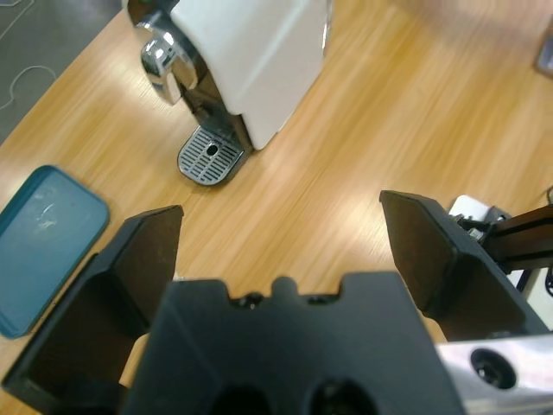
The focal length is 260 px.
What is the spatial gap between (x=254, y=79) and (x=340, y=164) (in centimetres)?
17.0

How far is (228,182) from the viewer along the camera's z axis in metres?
0.39

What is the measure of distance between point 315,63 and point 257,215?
0.795 ft

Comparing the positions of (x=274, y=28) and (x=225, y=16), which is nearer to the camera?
(x=225, y=16)

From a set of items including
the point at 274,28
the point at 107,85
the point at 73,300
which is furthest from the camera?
the point at 107,85

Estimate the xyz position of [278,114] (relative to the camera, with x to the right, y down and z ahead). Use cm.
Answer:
(-0.5, -15.8, 36.9)

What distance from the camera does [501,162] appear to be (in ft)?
1.18

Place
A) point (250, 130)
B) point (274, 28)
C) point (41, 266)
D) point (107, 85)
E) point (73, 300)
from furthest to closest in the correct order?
1. point (107, 85)
2. point (41, 266)
3. point (250, 130)
4. point (274, 28)
5. point (73, 300)

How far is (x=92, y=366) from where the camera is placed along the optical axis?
67mm

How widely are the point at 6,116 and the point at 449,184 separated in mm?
2226

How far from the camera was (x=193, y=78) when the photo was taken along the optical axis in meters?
0.24

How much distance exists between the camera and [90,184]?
40.8cm

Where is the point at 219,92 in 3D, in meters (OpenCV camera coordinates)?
(-0.063, -0.132, 0.256)

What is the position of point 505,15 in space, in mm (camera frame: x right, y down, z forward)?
(382, -358, 415)

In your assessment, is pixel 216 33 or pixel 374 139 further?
pixel 374 139

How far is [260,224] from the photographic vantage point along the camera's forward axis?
37.0 centimetres

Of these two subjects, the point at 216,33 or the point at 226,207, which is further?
the point at 226,207

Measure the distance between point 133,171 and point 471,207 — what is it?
0.50 metres

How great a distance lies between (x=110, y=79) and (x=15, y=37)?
2.12 m

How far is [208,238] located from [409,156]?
31.6 cm

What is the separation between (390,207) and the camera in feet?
0.38

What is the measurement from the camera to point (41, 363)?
53 millimetres

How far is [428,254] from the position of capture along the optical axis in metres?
0.09
